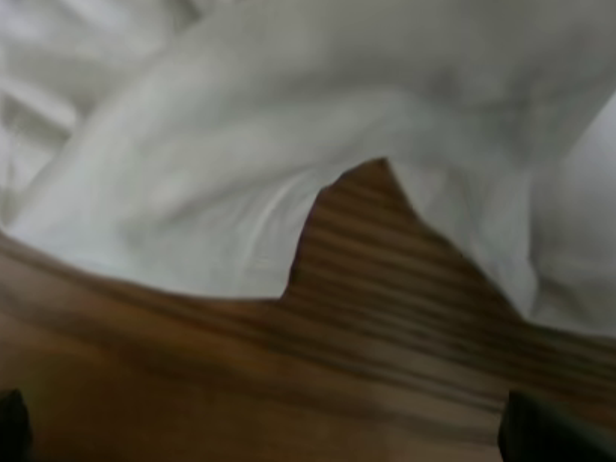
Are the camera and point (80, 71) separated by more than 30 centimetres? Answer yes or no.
no
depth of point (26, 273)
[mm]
180 millimetres
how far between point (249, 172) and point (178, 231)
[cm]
3.5 centimetres
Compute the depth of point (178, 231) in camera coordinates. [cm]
17.5 centimetres
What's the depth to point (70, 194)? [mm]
160 millimetres
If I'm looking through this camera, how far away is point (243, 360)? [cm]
21.1 centimetres
